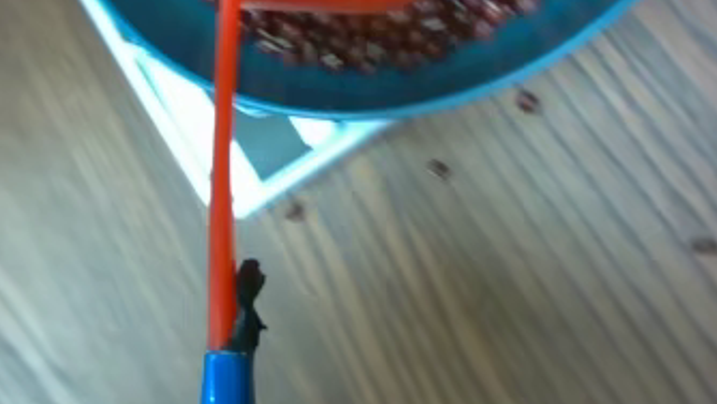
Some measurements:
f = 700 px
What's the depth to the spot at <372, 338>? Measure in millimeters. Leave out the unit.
275
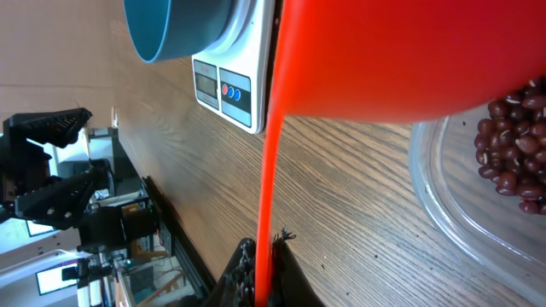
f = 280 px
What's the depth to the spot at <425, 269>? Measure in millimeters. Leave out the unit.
186
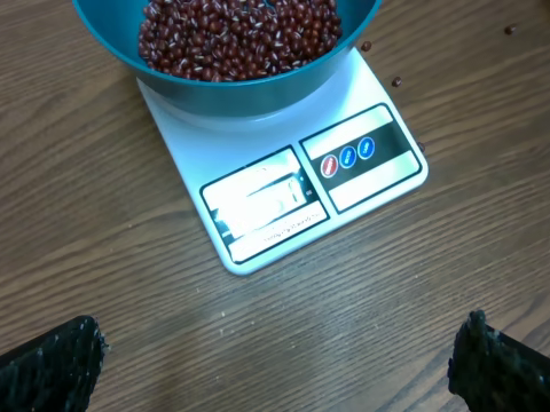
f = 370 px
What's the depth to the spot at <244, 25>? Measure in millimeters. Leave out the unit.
234
